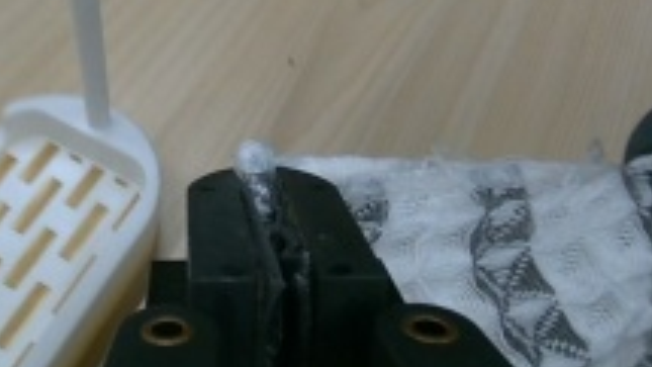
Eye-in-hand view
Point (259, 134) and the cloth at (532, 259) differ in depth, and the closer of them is the cloth at (532, 259).
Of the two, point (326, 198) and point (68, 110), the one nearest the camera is point (326, 198).
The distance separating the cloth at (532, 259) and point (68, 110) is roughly 149 mm.
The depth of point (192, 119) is 242 mm.
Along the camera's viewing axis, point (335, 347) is 78 mm out.
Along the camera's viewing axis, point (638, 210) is 129 mm out.
